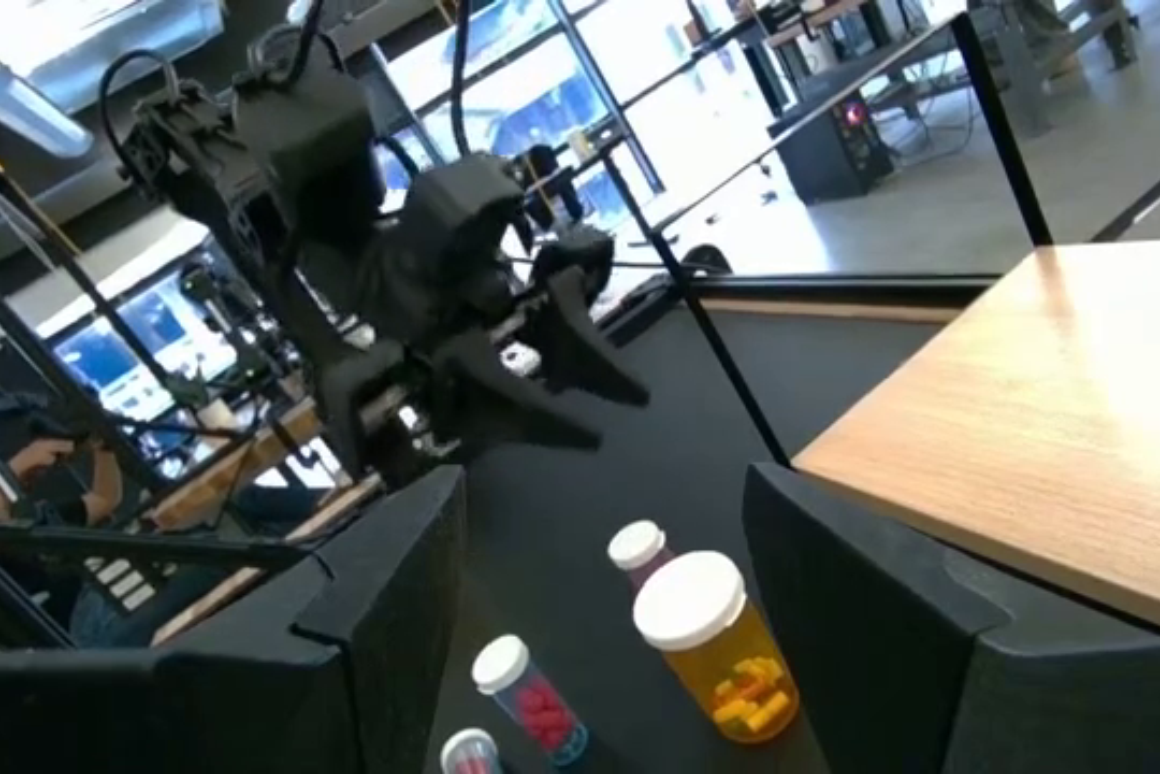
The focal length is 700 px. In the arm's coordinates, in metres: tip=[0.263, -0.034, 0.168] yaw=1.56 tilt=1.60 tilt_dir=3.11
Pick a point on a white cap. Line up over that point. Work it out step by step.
White cap: pixel (690, 600)
Where the gripper would land: below the image
Offset right in the image ~ -0.018 m
Offset up in the image ~ 0.126 m
Image right, in the arm's axes = (cos(yaw), sin(yaw)) = (cos(1.56), sin(1.56)) = (0.011, 1.000)
Image up, in the arm's axes = (-sin(yaw), cos(yaw)) = (-1.000, 0.011)
Move = offset right * image right + offset up * image up = -0.018 * (0.011, 1.000) + 0.126 * (-1.000, 0.011) = (-0.126, -0.017) m
Goal = tip + move = (0.263, -0.034) + (-0.126, -0.017) = (0.137, -0.051) m
Distance to move = sqrt((-0.126)**2 + (-0.017)**2) = 0.127 m
Lined up before the move (within 0.02 m)? 0.127 >= 0.02, so no
